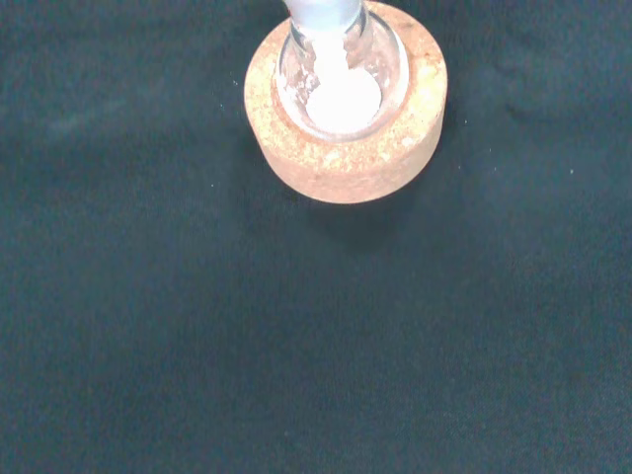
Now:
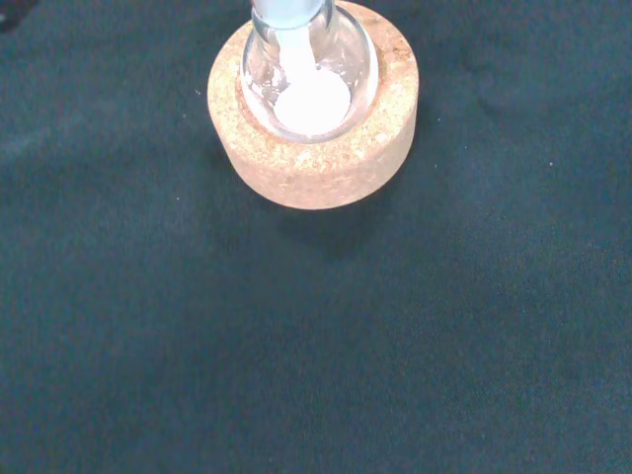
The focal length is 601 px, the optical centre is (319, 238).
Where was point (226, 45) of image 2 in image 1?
[264, 43]
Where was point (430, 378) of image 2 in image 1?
[438, 370]
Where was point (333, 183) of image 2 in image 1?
[358, 182]
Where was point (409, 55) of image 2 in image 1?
[439, 61]
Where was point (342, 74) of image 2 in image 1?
[374, 75]
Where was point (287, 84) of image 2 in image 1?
[320, 83]
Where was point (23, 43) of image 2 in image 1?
[72, 25]
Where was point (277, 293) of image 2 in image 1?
[301, 281]
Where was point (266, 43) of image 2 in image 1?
[302, 50]
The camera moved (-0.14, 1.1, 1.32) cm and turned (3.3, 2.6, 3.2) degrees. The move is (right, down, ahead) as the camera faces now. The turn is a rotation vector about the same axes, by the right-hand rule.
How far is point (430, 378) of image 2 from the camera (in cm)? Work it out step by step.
Same point in image 1: (438, 370)
Lens distortion: small
Without the rotation = (438, 370) rotated by (-3.3, -2.6, -3.2) degrees = (420, 399)
Parallax in y = 399 - 378 = 21 px
Pixels from centre = 399 - 238 = 161 px
Depth = (focal length * move down - pixels from centre * move ahead) / parallax = (601 * 1.1 - 161 * 1.32) / 21 = (661.1 - 212.52) / 21 = 448.58 / 21 = 21.4 cm
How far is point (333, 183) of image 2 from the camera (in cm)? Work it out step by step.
Same point in image 1: (358, 182)
Lens distortion: small
Without the rotation = (358, 182) rotated by (-3.3, -2.6, -3.2) degrees = (328, 216)
Parallax in y = 216 - 183 = 33 px
Pixels from centre = 216 - 238 = -22 px
Depth = (focal length * move down - pixels from centre * move ahead) / parallax = (601 * 1.1 - (-22) * 1.32) / 33 = (661.1 - (-29.04)) / 33 = 690.14 / 33 = 20.9 cm
